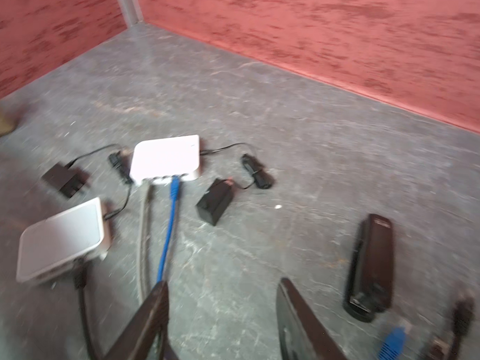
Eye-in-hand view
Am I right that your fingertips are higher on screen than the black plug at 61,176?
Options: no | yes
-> no
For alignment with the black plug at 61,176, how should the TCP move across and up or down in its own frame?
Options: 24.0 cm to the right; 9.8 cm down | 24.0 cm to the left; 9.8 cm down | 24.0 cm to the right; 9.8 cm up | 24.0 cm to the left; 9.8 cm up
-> 24.0 cm to the left; 9.8 cm down
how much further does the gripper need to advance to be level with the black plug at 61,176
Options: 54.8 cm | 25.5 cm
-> 25.5 cm
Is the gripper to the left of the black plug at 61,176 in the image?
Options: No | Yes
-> No
